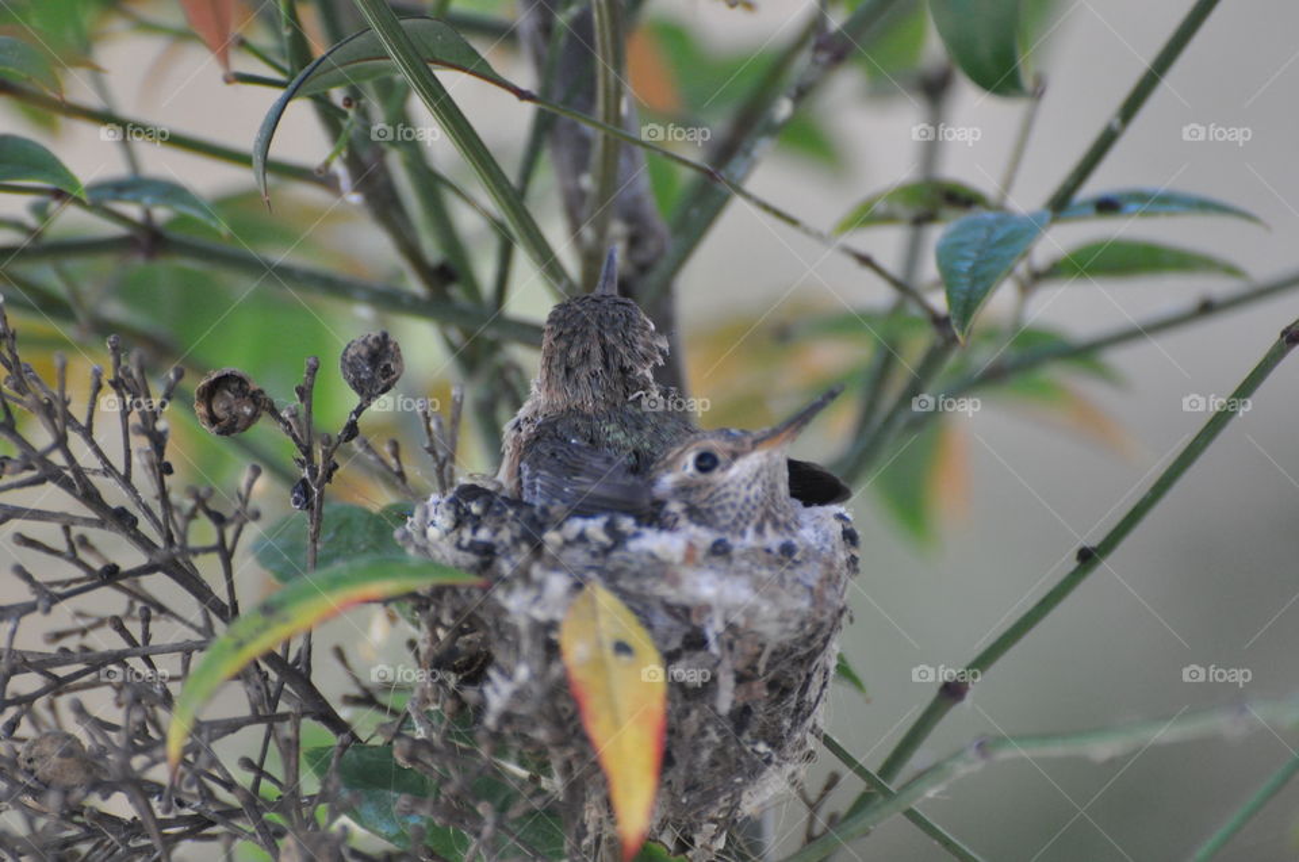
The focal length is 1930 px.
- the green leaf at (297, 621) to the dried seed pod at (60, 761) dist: 4 centimeters
